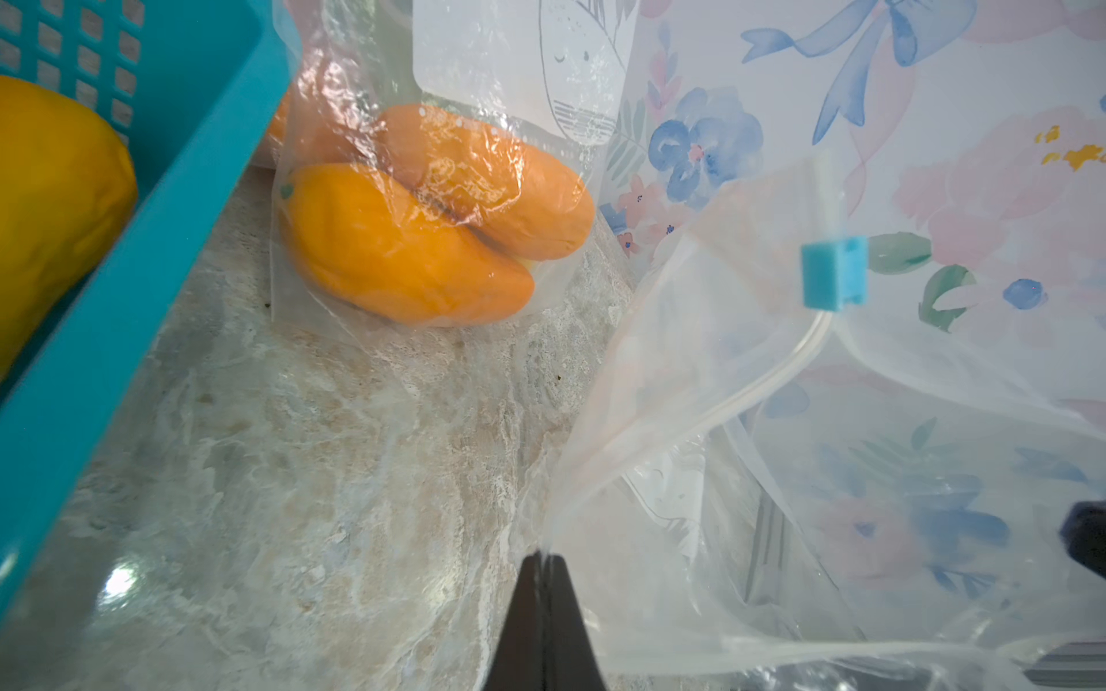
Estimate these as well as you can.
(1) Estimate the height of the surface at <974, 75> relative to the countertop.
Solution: approximately 14.6in
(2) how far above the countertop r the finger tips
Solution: approximately 5.5in
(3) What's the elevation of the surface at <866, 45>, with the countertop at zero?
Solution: approximately 12.6in
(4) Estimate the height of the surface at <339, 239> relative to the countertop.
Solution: approximately 2.6in
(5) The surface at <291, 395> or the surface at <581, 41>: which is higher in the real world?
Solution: the surface at <581, 41>
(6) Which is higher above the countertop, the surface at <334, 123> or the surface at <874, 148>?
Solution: the surface at <874, 148>
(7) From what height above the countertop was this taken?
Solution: approximately 8.7in
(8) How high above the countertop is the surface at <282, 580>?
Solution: approximately 0.0in
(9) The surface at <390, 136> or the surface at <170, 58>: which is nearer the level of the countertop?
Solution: the surface at <170, 58>
